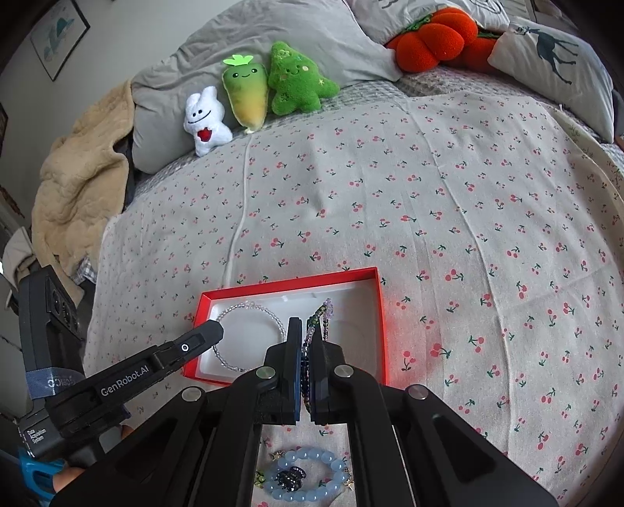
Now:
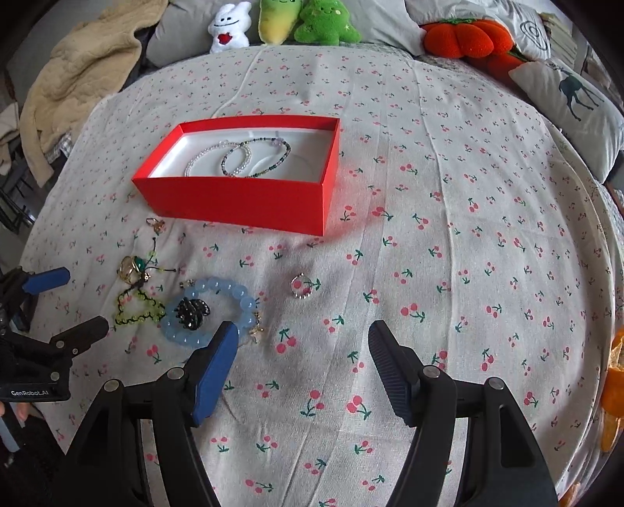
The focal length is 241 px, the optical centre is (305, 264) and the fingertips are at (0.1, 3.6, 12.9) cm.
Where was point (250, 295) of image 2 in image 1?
[338, 457]
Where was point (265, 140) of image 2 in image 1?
[302, 303]
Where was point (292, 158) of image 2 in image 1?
[339, 325]
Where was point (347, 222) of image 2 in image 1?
[409, 372]
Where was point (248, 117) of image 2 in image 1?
[278, 282]
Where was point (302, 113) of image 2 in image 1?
[326, 239]
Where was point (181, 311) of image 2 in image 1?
[282, 480]
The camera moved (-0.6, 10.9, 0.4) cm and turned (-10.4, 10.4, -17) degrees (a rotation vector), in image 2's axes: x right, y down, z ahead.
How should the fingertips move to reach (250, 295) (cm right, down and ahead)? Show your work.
Match in image 1: (338, 457)
Lens distortion: too large to triangulate
Depth ≈ 17.6 cm
Right of the camera = (x - centre x) · depth / focal length = (250 - 305) · 17.6 / 241 = -4.0 cm
Down from the camera = (y - centre y) · depth / focal length = (295 - 264) · 17.6 / 241 = 2.3 cm
Offset = (right, down, depth) - fingertips = (-4.0, 2.3, 17.6) - (0.1, 3.6, 12.9) = (-4.1, -1.3, 4.7) cm
Between the fingers? no
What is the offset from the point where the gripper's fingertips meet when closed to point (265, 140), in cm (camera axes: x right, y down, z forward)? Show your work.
Match in image 1: (302, 303)
Lens distortion: too large to triangulate
Depth ≈ 20.7 cm
Right of the camera ≈ -3.9 cm
Down from the camera ≈ -11.9 cm
Offset = (right, down, depth) - fingertips = (-3.9, -11.9, 20.7) - (0.1, 3.6, 12.9) = (-4.0, -15.5, 7.8) cm
Between the fingers? no
